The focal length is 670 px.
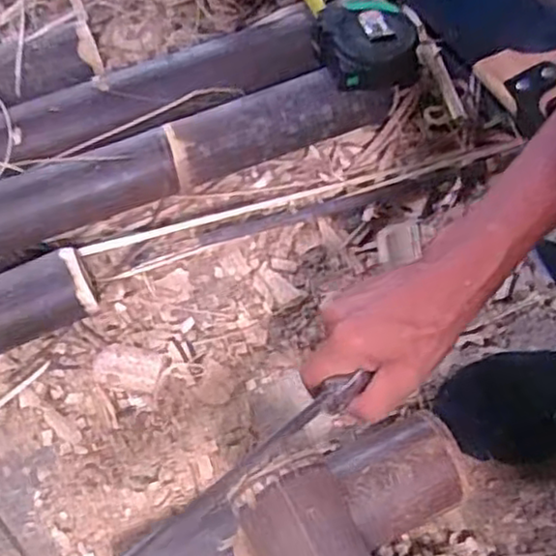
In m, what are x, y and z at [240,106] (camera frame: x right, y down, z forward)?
(-0.035, -0.153, 0.638)

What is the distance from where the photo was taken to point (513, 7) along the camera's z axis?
689 millimetres

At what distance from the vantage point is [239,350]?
0.590 meters

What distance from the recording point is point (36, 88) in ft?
2.109

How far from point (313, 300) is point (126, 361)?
177mm

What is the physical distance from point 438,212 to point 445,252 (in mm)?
214

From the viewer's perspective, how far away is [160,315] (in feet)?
1.987

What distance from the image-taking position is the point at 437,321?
43.5 cm

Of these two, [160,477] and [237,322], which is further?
[237,322]

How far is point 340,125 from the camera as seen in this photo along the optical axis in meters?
0.661

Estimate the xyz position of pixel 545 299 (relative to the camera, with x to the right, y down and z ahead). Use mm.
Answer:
(241, 21, 618)

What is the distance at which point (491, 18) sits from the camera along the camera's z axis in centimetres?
68.2

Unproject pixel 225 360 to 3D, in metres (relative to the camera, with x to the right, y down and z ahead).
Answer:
(-0.046, 0.073, 0.585)

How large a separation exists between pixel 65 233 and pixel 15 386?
149 mm

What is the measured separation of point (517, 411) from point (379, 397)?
0.149m

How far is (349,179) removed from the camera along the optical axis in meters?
0.659

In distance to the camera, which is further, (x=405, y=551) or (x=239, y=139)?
(x=239, y=139)

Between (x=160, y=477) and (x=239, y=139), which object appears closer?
(x=160, y=477)

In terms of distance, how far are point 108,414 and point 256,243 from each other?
8.13 inches

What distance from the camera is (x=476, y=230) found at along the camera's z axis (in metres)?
0.443

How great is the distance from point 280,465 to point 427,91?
16.54 inches
